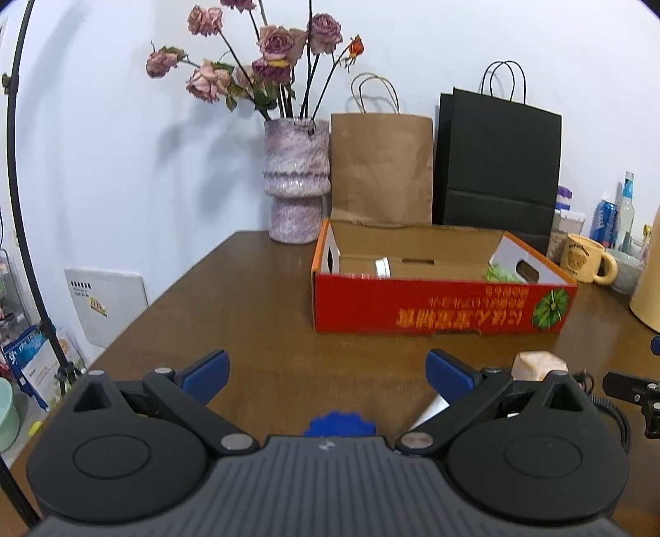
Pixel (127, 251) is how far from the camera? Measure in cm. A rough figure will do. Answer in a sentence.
The camera is 78 centimetres from pixel (127, 251).
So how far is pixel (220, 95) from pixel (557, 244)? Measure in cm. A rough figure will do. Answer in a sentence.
The distance is about 83 centimetres.
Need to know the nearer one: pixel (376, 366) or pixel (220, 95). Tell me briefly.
Pixel (376, 366).
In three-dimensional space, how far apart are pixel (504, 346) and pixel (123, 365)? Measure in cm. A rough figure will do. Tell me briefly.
Around 41 centimetres.
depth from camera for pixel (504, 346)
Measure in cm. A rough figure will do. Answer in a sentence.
That's 30 centimetres.
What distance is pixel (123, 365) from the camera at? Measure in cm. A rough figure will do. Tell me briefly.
Approximately 25 centimetres.
